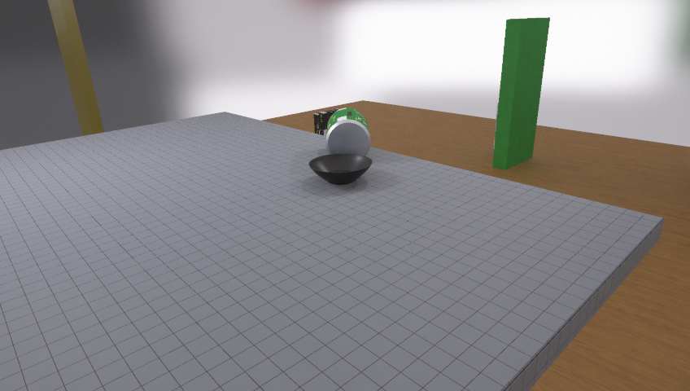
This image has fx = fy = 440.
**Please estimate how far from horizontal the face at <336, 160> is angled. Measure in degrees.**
50

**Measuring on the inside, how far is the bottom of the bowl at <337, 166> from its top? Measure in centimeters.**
2.1

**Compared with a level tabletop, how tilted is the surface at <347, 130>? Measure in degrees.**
90

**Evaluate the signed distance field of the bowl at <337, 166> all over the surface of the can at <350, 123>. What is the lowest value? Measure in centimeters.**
2.8

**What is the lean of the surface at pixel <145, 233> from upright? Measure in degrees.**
90

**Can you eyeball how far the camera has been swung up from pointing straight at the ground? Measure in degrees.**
68

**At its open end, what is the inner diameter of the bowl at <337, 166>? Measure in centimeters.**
9.1

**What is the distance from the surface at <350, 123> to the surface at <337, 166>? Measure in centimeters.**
7.5

